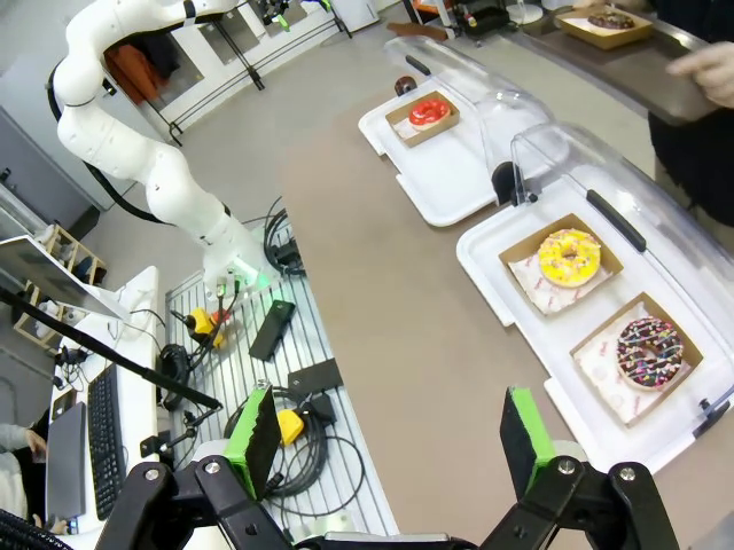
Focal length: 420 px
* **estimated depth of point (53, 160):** 339.5 cm
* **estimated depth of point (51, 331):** 248.4 cm
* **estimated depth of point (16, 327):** 218.6 cm
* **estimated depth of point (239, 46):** 358.0 cm
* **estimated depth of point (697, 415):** 37.7 cm
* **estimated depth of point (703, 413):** 35.9 cm
